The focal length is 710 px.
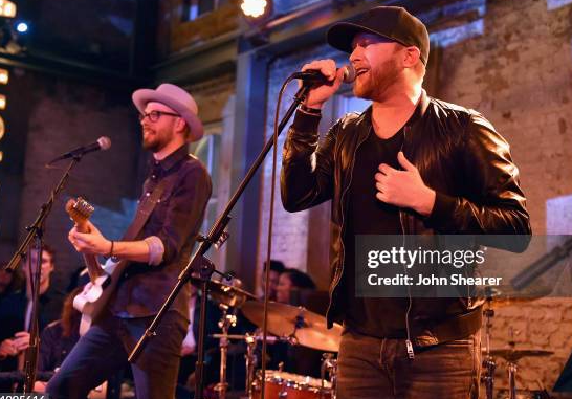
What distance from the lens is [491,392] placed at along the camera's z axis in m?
5.11

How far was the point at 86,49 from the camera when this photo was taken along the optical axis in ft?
40.5

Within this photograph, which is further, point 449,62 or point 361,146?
point 449,62

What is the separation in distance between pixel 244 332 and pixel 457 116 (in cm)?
568

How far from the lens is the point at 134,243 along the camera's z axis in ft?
12.6

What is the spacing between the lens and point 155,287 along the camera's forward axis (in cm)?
395

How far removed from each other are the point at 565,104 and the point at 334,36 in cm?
436

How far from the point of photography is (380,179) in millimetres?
2362

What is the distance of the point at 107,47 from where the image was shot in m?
12.6

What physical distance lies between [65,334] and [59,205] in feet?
17.8

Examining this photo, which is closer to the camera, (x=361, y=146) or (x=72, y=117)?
(x=361, y=146)

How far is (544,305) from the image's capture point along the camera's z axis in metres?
6.54

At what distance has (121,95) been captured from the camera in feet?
41.6

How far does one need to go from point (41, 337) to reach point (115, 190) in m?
5.85

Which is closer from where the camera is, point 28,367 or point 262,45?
point 28,367

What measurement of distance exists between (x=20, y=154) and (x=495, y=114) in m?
7.43

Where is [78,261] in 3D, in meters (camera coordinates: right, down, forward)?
(-3.43, 1.02, 11.85)

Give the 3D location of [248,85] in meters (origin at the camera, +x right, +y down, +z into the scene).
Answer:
(-0.53, -1.62, 10.14)

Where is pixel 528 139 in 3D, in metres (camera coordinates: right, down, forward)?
(2.31, -0.57, 6.76)

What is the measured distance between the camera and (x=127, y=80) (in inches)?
493

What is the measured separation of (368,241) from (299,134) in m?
0.49

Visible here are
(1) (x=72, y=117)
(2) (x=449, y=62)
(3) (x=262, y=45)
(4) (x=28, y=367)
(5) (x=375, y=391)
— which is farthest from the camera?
(1) (x=72, y=117)

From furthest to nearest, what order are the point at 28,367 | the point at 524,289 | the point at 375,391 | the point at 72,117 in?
the point at 72,117
the point at 524,289
the point at 28,367
the point at 375,391
